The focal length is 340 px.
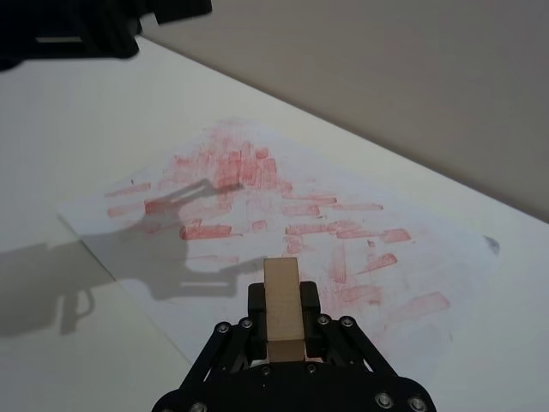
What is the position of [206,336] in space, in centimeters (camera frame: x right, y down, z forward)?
(-4.5, 8.4, 21.8)

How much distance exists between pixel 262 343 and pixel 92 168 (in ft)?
0.905

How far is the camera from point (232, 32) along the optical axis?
0.385 metres

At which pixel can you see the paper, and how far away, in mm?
(283, 215), 277 mm

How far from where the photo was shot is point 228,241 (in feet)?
0.872

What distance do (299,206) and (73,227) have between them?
19.2 cm

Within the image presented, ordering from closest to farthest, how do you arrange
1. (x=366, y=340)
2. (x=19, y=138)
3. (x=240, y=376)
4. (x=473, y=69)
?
1. (x=240, y=376)
2. (x=366, y=340)
3. (x=473, y=69)
4. (x=19, y=138)

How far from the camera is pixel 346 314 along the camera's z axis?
221mm

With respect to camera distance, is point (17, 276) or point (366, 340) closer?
point (366, 340)

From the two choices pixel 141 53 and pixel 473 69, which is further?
pixel 141 53

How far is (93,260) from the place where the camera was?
26.1cm

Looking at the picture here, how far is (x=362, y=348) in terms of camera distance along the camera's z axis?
0.131 m

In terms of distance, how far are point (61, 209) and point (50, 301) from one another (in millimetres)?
93

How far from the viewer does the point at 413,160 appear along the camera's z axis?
0.322m

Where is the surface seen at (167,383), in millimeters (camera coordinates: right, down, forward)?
(-65, 106, 201)

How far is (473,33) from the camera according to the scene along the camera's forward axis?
230mm

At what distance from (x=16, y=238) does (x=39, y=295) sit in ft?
0.229

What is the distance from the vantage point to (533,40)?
209mm

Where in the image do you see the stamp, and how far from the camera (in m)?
(283, 312), 0.153 m
